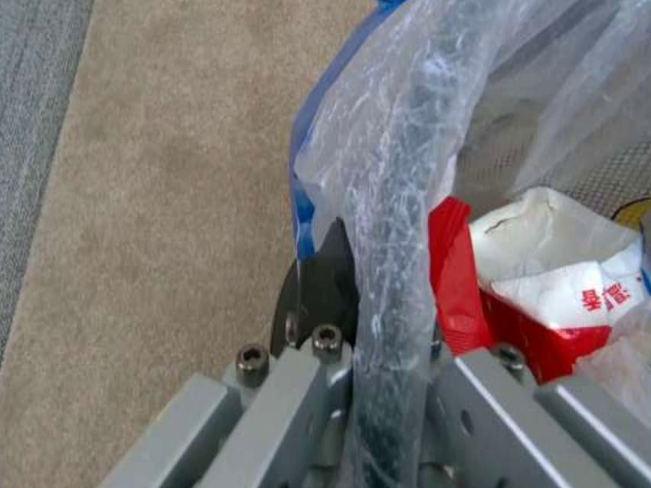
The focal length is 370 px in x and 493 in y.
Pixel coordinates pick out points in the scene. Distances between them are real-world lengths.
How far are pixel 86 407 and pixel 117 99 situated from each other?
29.5cm

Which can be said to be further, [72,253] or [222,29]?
[222,29]

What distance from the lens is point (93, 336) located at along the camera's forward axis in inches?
15.28

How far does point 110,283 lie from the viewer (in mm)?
406

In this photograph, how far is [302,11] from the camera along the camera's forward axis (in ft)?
1.67

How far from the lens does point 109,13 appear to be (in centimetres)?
53.9

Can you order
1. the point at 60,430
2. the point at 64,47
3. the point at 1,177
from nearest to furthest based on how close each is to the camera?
the point at 60,430, the point at 1,177, the point at 64,47

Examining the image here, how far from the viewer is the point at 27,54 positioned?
0.53 m

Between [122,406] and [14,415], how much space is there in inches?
4.57

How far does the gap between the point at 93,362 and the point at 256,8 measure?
0.39 metres

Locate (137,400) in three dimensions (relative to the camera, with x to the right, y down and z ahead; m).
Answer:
(-0.188, 0.117, 0.365)

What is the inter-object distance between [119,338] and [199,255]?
0.344ft

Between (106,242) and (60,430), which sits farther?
(106,242)

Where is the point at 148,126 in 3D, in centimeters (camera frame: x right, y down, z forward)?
(-22.4, -11.2, 46.8)

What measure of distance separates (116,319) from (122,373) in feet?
0.15

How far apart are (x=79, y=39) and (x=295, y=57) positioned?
1.056 feet

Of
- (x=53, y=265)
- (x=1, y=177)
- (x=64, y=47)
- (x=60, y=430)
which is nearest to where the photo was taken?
(x=60, y=430)

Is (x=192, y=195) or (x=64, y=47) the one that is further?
(x=64, y=47)

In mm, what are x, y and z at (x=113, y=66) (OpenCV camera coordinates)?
(-292, -184, 506)

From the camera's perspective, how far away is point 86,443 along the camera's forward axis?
1.165 feet

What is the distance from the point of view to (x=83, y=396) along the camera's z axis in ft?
1.21

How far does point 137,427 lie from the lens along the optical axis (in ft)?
1.17

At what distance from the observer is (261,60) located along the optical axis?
487mm
